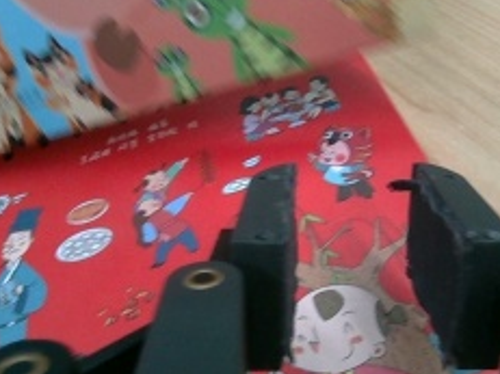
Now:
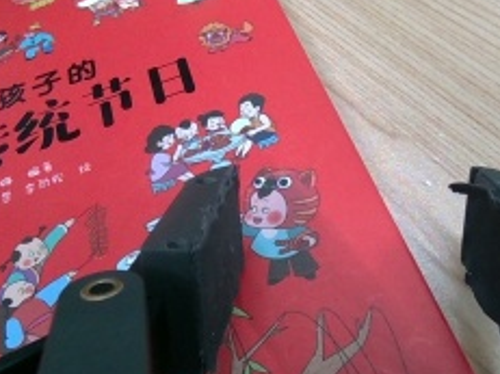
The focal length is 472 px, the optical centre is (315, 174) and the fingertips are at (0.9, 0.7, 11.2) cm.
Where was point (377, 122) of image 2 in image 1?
[414, 100]
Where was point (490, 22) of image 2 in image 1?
out of view
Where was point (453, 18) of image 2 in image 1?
[472, 27]
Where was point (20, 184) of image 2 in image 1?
[143, 135]
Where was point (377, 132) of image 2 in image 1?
[414, 108]
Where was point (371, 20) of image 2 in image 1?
[406, 28]
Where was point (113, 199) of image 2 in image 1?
[216, 146]
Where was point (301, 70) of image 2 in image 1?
[357, 60]
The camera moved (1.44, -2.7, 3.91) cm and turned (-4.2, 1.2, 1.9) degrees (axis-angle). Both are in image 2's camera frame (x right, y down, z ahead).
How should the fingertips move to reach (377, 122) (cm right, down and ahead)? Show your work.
In image 1: (414, 100)
Lens distortion: small
With the camera's turn undone = (414, 100) rotated by (4.2, -1.2, -1.9) degrees = (402, 61)
Shift in y = 61 - 122 = -61 px
Pixels from centre = 61 - 174 = -113 px
Depth = (focal length * move down - pixels from centre * move ahead) / shift = (472 * (-2.7) - (-113) * 3.91) / (-61) = (-1274.4 - (-441.83)) / (-61) = -832.57 / (-61) = 13.6 cm
Right of the camera = (x - centre x) * depth / focal length = (377 - 315) * 13.6 / 472 = 1.8 cm
Down from the camera = (y - centre y) * depth / focal length = (122 - 174) * 13.6 / 472 = -1.5 cm
Offset = (right, down, depth) - fingertips = (1.8, -1.5, 13.6) - (0.9, 0.7, 11.2) = (0.9, -2.2, 2.4) cm
If I closed now, would that point be between the fingertips? no
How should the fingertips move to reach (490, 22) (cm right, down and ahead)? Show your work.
In image 1: out of view, so can't triangulate
Depth: about 15.3 cm
Right of the camera = (x - centre x) * depth / focal length = (490 - 315) * 15.3 / 472 = 5.7 cm
Down from the camera = (y - centre y) * depth / focal length = (22 - 174) * 15.3 / 472 = -4.9 cm
Offset = (right, down, depth) - fingertips = (5.7, -4.9, 15.3) - (0.9, 0.7, 11.2) = (4.8, -5.6, 4.1) cm
If I closed now, would that point be between the fingertips? no
